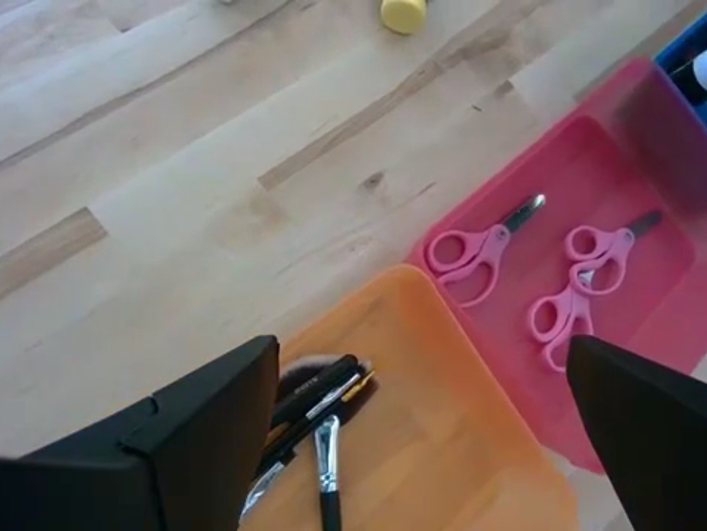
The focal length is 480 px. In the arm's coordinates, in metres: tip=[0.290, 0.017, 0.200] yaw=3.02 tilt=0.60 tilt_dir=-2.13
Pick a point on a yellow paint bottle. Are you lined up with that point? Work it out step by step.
Yellow paint bottle: pixel (402, 27)
Spot straight below the gripper: (309, 358)
Error right in the image ≈ 0.064 m
Error up in the image ≈ 0.253 m
Image right, in the arm's axes = (cos(yaw), sin(yaw)) = (cos(3.02), sin(3.02)) = (-0.993, 0.121)
Image up, in the arm's axes = (-sin(yaw), cos(yaw)) = (-0.121, -0.993)
Move = error right · image right + error up · image up = 0.064 · (-0.993, 0.121) + 0.253 · (-0.121, -0.993) = (-0.094, -0.243) m
New position = tip + move = (0.290, 0.017) + (-0.094, -0.243) = (0.196, -0.226) m
Distance to move = √((-0.094)² + (-0.243)²) = 0.261 m
Lined up (within 0.02 m)? 0.261 ≥ 0.02, so no
